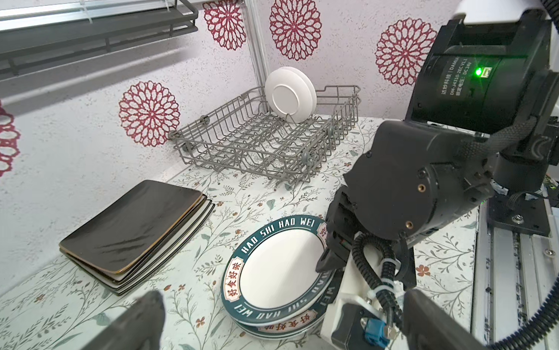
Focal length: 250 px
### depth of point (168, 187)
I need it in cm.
58.4cm

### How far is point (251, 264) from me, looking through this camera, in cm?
41.5cm

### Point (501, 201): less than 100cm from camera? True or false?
true

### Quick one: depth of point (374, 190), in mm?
166mm

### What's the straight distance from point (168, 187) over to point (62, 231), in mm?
268mm

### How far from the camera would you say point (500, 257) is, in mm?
352mm

